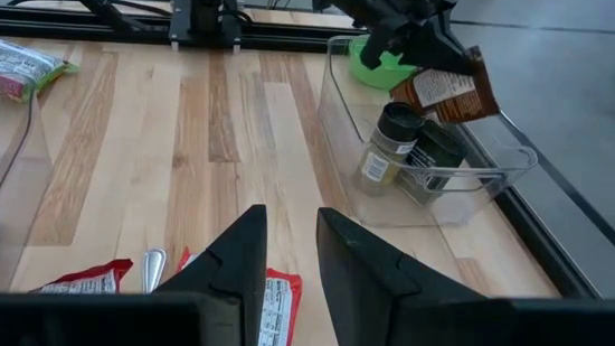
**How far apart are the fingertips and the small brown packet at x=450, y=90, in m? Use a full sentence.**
The small brown packet at x=450, y=90 is located 0.391 meters from the end effector's fingertips.

